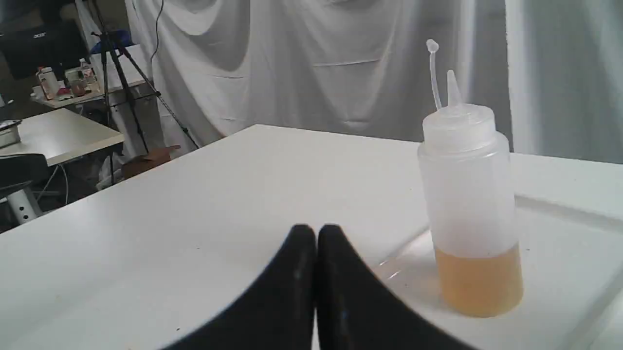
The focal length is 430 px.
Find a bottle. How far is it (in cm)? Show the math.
Pixel: (469, 194)
Edge pixels: (426, 199), (512, 188)
Span in pixels = sqrt((512 - 426)^2 + (199 - 188)^2) = 87 px
Physical span: about 6.8 cm
Depth = focal length * physical span / span in pixels = 430 * 6.8 / 87 = 33.6 cm
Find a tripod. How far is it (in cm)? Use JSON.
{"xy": [130, 98], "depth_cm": 274.3}
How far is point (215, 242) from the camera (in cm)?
59.3
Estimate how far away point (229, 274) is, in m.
0.514
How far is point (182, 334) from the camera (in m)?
0.429
